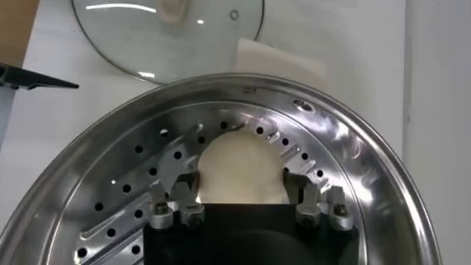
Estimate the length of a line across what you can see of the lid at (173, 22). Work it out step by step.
Actual size ~ 26.5 cm
Edge pixels: (80, 22), (261, 22)
Apparent size = 261 - 80 = 181 px
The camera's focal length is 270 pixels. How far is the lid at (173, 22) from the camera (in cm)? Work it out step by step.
Distance from the camera = focal length * actual size / apparent size = 270 * 26.5 / 181 = 39.5 cm
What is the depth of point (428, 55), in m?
0.458
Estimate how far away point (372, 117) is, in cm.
45.7
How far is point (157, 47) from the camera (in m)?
0.391
